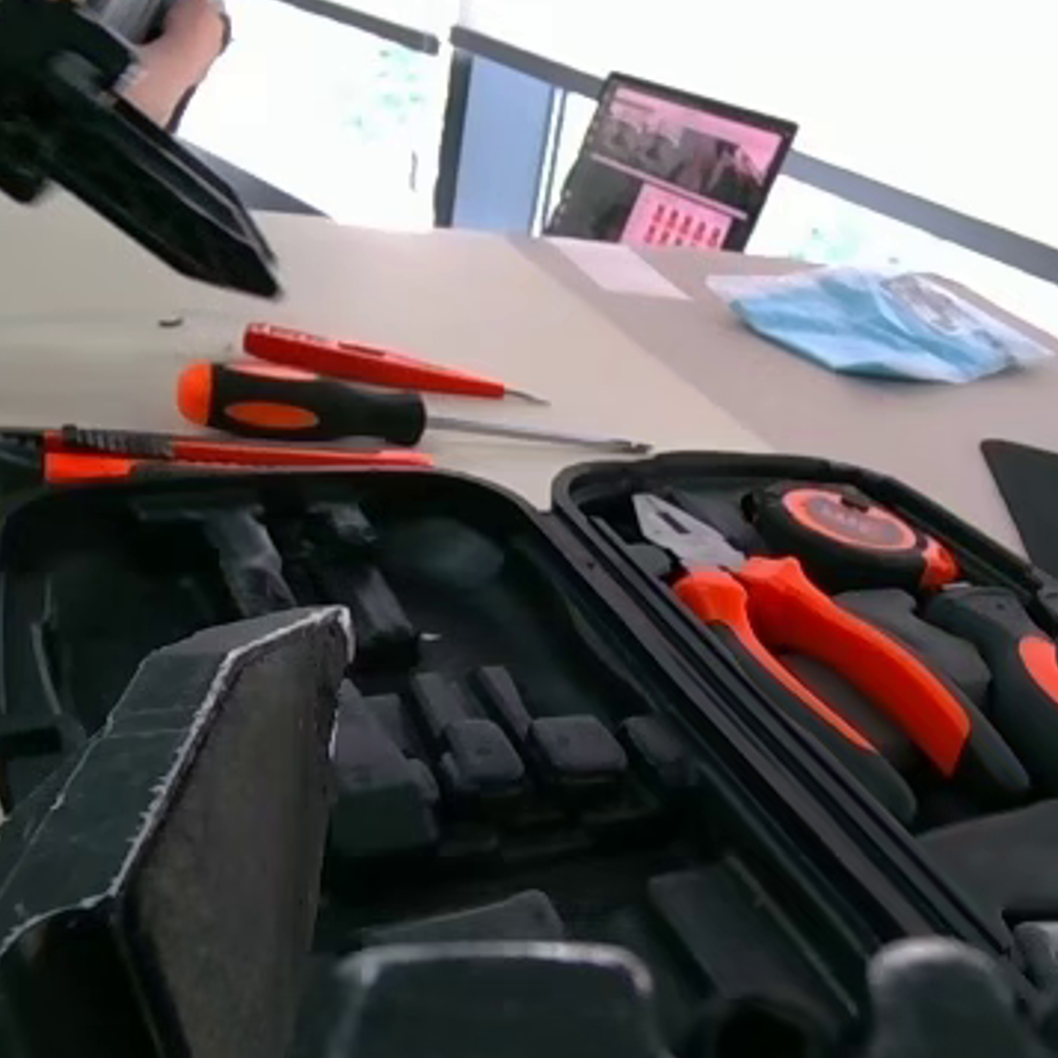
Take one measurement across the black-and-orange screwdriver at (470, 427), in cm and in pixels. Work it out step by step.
Real size ≈ 18.3 cm
Opposite edges: (178, 391), (649, 450)
Size in the image = √((649 − 178)² + (450 − 391)²) = 475 px
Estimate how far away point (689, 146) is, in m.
1.094
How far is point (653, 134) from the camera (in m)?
1.134
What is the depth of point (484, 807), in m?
0.234
